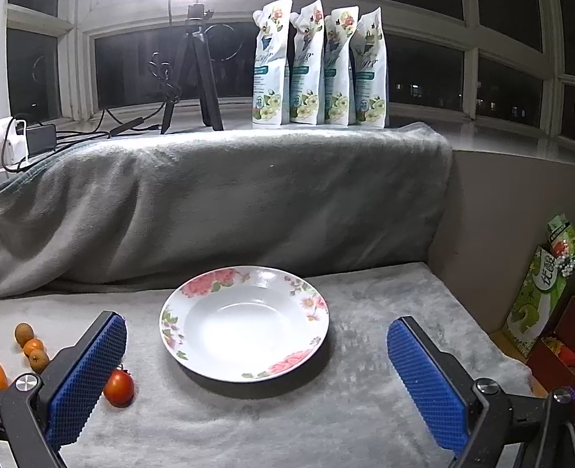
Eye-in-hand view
(1) How far is the grey blanket located at (231, 457) from pixel (388, 44)? Tell me briefly.
Solution: 133.7 cm
(2) How much further away from here is pixel (315, 111) than the grey blanket located at (231, 457)? Answer in a sentence.
Solution: I'd say 32.1 cm.
(3) camera to pixel (380, 289) distance pls
Tell me briefly.
Solution: Depth: 41.6 cm.
(4) Say the depth of pixel (388, 44). Tell me briefly.
Solution: About 105.3 cm.
(5) does pixel (112, 22) sit further than 200 cm away from the lens
Return a boolean.
Solution: false
(6) What's the z-distance of pixel (327, 287) from the camera? Answer in a sentence.
Solution: The camera is 42.2 cm from pixel (327, 287).
(7) Distance of pixel (102, 98) from the lens? Answer in a sentence.
Solution: The camera is 96.6 cm from pixel (102, 98).
(8) If I'm looking through this camera, how far away is pixel (440, 414)? Answer in a sentence.
Solution: The depth is 7.4 cm.
